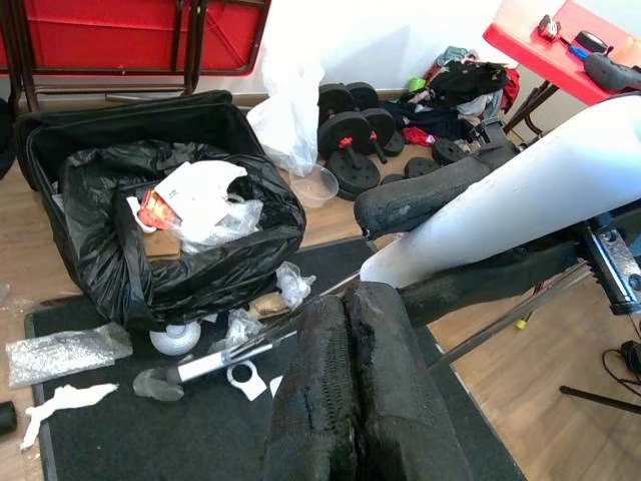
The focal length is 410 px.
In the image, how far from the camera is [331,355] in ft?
0.23

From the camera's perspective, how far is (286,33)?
47.30 inches

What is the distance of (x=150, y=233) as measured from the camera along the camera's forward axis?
31.28 inches

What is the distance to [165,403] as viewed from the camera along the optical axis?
0.74 meters

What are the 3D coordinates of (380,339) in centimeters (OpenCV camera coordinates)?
(0.9, 1.8, 7.2)

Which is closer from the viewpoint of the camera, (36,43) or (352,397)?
(352,397)

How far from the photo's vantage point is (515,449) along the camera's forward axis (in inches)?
39.59

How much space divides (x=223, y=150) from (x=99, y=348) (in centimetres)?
48.9

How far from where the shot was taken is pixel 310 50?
51.47 inches

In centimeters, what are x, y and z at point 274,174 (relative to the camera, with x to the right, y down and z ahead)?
(-11.6, -14.4, 90.8)

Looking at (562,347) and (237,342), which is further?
(562,347)

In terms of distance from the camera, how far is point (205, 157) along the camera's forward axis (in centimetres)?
89.8

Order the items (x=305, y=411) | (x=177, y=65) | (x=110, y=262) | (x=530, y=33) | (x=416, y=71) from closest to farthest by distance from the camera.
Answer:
(x=305, y=411) < (x=110, y=262) < (x=530, y=33) < (x=177, y=65) < (x=416, y=71)

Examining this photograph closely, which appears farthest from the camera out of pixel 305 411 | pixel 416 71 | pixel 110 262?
pixel 416 71

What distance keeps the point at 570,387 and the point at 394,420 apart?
1.41m

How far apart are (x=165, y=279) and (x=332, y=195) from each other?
0.62 m

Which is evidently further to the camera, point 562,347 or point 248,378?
point 562,347

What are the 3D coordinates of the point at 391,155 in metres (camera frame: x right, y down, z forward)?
(0.243, -0.314, 1.528)

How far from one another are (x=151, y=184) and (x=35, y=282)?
292mm

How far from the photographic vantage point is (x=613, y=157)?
0.368 feet

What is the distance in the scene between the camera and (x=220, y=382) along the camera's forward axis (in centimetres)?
79.7

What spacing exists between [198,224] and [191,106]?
264 mm

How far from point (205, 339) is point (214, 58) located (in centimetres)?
73.3
